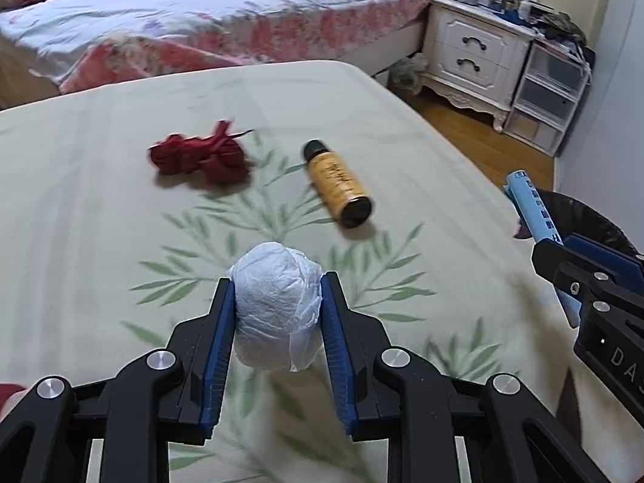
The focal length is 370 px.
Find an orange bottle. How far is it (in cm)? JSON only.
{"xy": [338, 184], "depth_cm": 22.5}
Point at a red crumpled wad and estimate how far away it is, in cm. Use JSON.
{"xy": [203, 157], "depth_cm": 24.0}
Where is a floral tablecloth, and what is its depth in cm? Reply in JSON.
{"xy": [29, 227], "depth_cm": 20.9}
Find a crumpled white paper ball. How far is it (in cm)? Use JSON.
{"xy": [275, 310], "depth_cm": 11.0}
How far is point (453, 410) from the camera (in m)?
0.06
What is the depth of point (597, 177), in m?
0.81
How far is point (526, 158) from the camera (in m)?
1.48
